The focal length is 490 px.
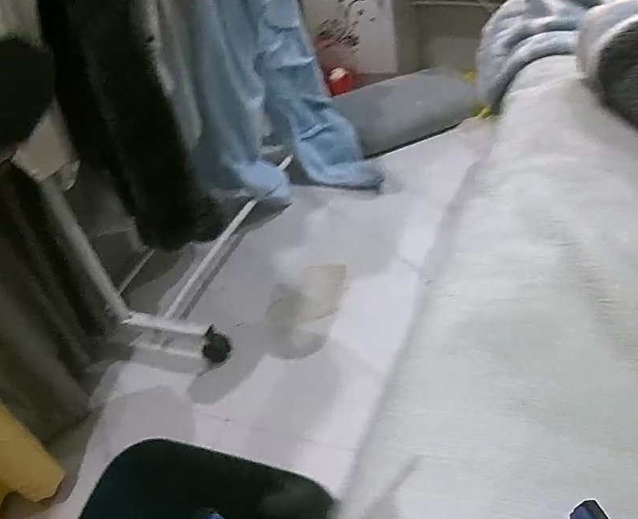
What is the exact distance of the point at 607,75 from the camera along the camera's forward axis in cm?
31.4

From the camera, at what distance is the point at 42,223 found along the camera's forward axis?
717 millimetres

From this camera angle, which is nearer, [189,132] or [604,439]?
[604,439]

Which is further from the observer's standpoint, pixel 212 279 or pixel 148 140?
pixel 212 279

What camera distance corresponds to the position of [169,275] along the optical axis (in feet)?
3.318

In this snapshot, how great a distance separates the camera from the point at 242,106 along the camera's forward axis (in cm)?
97.3

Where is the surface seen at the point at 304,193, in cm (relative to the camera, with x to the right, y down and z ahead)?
(-3.7, -15.6, 115.7)

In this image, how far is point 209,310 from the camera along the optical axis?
2.963 feet

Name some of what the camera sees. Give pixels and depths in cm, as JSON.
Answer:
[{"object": "bed", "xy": [597, 332], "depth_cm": 17.3}, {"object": "dark bin", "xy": [112, 515], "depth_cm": 34.5}]

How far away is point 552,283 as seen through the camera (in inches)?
7.97

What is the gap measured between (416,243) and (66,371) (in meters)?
0.681

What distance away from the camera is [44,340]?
712 millimetres

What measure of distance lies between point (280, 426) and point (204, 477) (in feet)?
1.050

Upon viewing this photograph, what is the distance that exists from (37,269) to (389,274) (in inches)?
24.65

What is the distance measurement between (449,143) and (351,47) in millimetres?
521

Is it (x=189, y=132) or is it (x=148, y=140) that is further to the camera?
(x=189, y=132)

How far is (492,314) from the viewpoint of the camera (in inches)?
8.03

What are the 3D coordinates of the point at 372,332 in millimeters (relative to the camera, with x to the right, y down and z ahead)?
(87, 117, 780)
